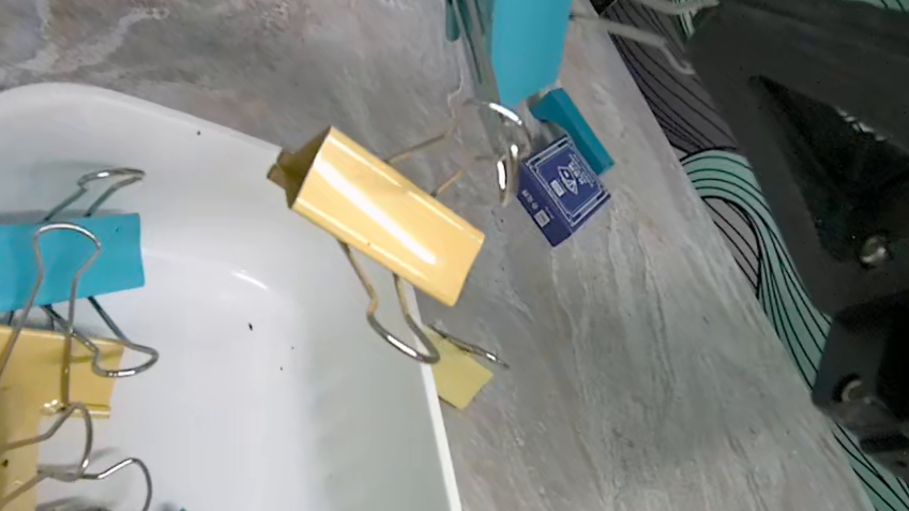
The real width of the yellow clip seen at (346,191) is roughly 1.9 centimetres.
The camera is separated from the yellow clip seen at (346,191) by 16.3 centimetres.
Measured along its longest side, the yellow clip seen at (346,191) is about 5.3 centimetres.
